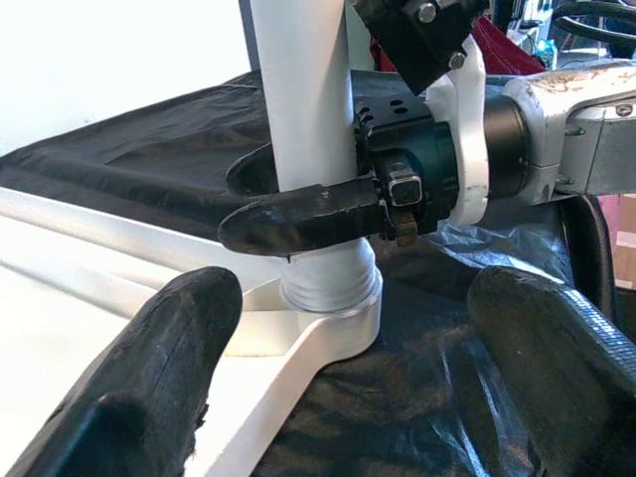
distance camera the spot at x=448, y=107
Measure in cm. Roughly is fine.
17 centimeters
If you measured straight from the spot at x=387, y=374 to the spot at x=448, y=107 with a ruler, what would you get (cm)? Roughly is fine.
15 centimeters
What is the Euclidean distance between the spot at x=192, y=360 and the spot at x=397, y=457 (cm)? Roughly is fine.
15 centimeters
